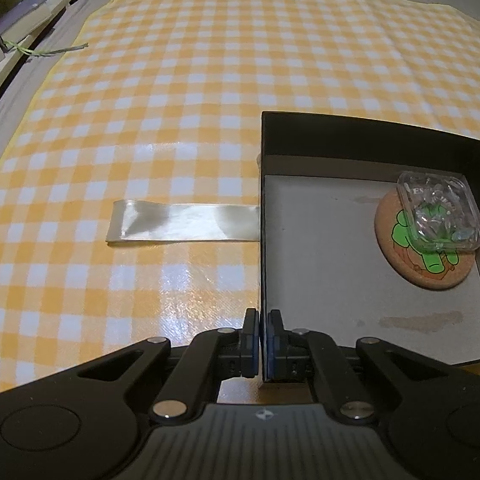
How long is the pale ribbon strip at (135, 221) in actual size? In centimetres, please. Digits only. 11.4
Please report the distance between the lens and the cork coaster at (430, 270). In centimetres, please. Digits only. 21.9
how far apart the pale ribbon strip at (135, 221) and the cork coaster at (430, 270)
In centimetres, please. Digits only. 22.6
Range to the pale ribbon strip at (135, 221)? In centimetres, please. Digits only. 22.3
